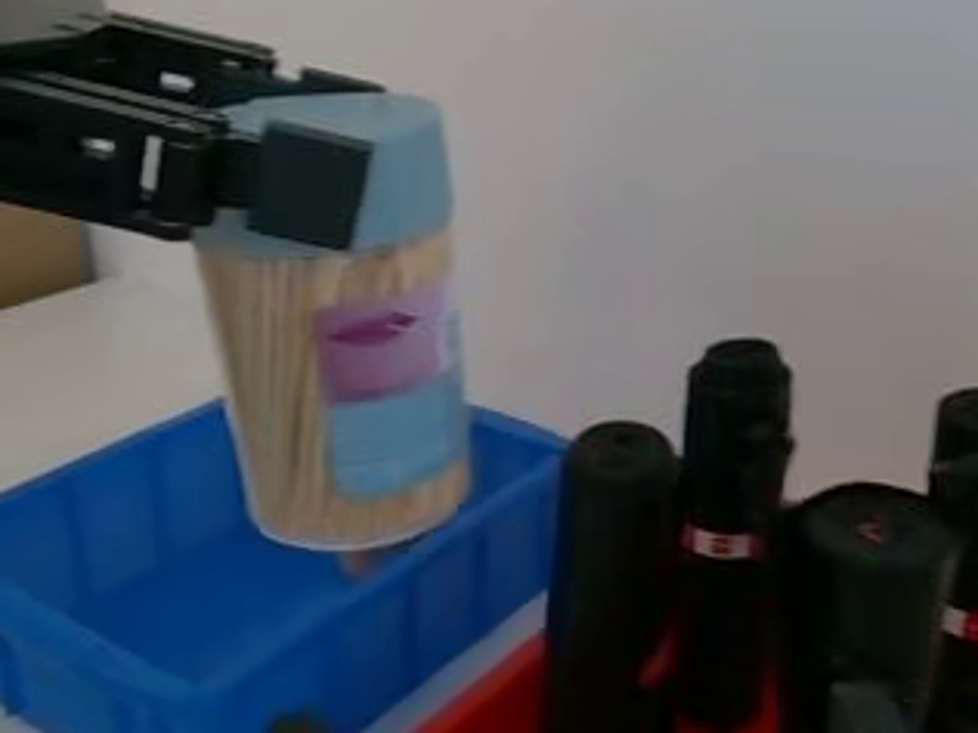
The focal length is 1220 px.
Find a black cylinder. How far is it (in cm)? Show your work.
Location: (614, 502)
Edges: (547, 645), (652, 654)
Apparent size = √((652 − 547)² + (654 − 645)²) = 105 px
True size ≈ 3.3 cm
Depth = focal length × true size ÷ apparent size = 1220 × 3.3 ÷ 105 = 38.3 cm
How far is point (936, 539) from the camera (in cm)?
32.9
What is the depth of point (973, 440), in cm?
39.5
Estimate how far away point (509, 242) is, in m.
0.710
